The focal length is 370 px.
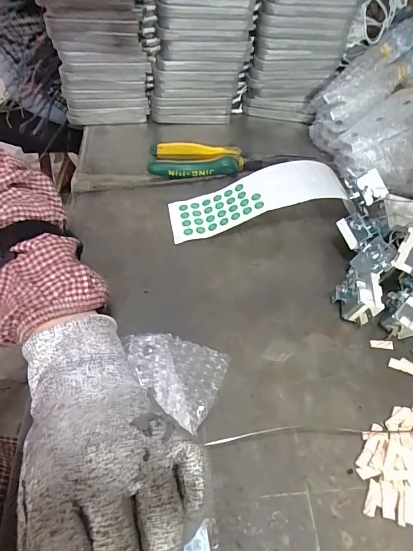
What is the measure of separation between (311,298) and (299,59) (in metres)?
0.31

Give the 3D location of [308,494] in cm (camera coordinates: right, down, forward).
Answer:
(6.9, 14.7, 25.1)

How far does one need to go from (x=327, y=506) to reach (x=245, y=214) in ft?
0.82

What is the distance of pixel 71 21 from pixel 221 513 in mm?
523

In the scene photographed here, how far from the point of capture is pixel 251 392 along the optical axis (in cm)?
28.8

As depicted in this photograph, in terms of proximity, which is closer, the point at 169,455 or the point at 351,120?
the point at 169,455

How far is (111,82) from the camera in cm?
47.9

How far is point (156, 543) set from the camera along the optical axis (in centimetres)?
14.8

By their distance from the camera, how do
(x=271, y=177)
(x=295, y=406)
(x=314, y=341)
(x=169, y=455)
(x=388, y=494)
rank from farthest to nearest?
(x=271, y=177)
(x=314, y=341)
(x=295, y=406)
(x=388, y=494)
(x=169, y=455)

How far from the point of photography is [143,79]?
1.567 ft

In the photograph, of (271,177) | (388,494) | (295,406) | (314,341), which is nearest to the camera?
(388,494)

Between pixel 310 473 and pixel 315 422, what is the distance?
3.5 cm

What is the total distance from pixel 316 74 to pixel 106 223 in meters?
0.33

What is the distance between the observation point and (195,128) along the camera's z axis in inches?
20.41

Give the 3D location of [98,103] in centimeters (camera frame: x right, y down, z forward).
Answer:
(-14.4, -22.9, 49.7)

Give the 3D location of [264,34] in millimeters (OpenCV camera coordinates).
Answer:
(69, -286, 441)

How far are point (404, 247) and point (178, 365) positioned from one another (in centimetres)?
20.4

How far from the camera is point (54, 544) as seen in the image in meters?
0.13

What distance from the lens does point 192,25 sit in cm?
42.8

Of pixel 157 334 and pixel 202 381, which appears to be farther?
pixel 157 334

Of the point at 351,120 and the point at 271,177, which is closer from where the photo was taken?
the point at 271,177

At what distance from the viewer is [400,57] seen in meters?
0.45

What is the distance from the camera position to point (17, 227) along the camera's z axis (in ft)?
0.92
